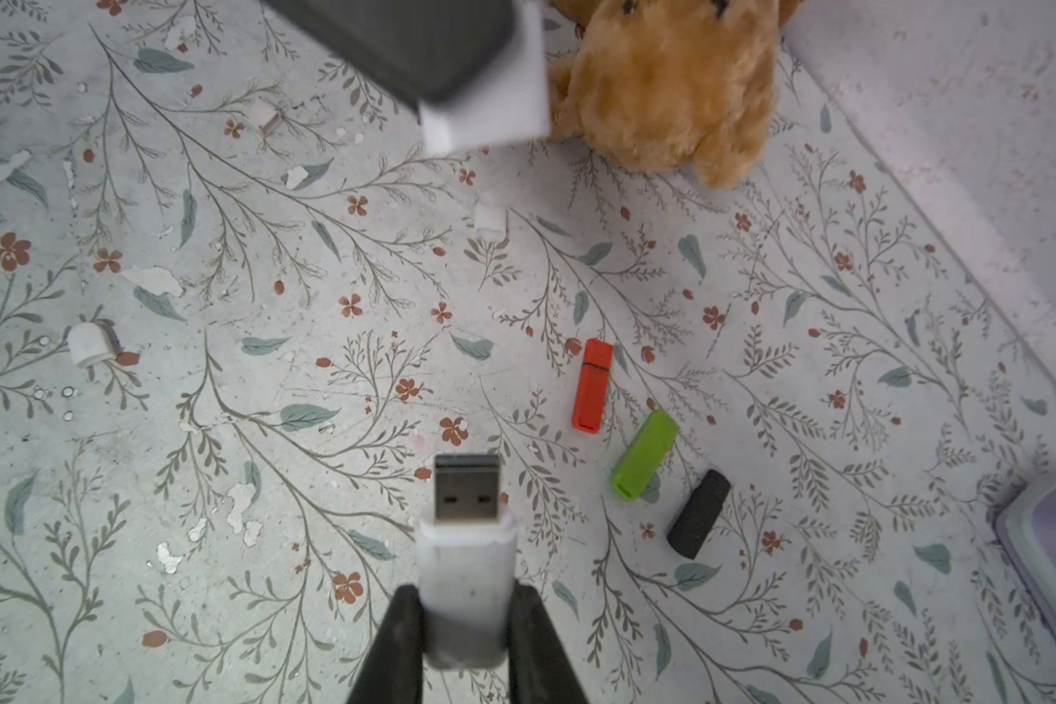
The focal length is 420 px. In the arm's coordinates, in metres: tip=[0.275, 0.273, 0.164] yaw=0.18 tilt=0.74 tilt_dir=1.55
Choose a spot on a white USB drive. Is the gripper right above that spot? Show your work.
White USB drive: pixel (468, 525)
Where the gripper would land: (468, 612)
Gap right in the picture ≈ -0.004 m
Gap up in the picture ≈ 0.019 m
Picture right, in the arm's axes = (cos(yaw), sin(yaw)) = (cos(0.18), sin(0.18)) = (0.984, 0.179)
Picture up, in the arm's axes = (-sin(yaw), cos(yaw)) = (-0.179, 0.984)
Move = gap right × picture right + gap up × picture up = -0.004 × (0.984, 0.179) + 0.019 × (-0.179, 0.984) = (-0.007, 0.018) m
Goal = tip + move = (0.275, 0.273) + (-0.007, 0.018) = (0.268, 0.291) m
Distance to move = √((-0.007)² + 0.018²) = 0.019 m
Lined up (within 0.02 m)? 0.019 < 0.02, so yes
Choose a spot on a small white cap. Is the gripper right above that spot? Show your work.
Small white cap: pixel (89, 343)
Where the gripper would land: (468, 612)
Gap right in the picture ≈ -0.174 m
Gap up in the picture ≈ 0.093 m
Picture right, in the arm's axes = (cos(yaw), sin(yaw)) = (cos(0.18), sin(0.18)) = (0.984, 0.179)
Picture up, in the arm's axes = (-sin(yaw), cos(yaw)) = (-0.179, 0.984)
Move = gap right × picture right + gap up × picture up = -0.174 × (0.984, 0.179) + 0.093 × (-0.179, 0.984) = (-0.188, 0.060) m
Goal = tip + move = (0.275, 0.273) + (-0.188, 0.060) = (0.087, 0.333) m
Distance to move = √((-0.188)² + 0.060²) = 0.197 m
Lined up (within 0.02 m)? 0.197 ≥ 0.02, so no
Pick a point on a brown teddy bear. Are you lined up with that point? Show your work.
Brown teddy bear: pixel (666, 90)
Where the gripper would land: (468, 612)
Gap right in the picture ≈ 0.124 m
Gap up in the picture ≈ 0.229 m
Picture right, in the arm's axes = (cos(yaw), sin(yaw)) = (cos(0.18), sin(0.18)) = (0.984, 0.179)
Picture up, in the arm's axes = (-sin(yaw), cos(yaw)) = (-0.179, 0.984)
Move = gap right × picture right + gap up × picture up = 0.124 × (0.984, 0.179) + 0.229 × (-0.179, 0.984) = (0.081, 0.248) m
Goal = tip + move = (0.275, 0.273) + (0.081, 0.248) = (0.356, 0.521) m
Distance to move = √(0.081² + 0.248²) = 0.261 m
Lined up (within 0.02 m)? 0.261 ≥ 0.02, so no
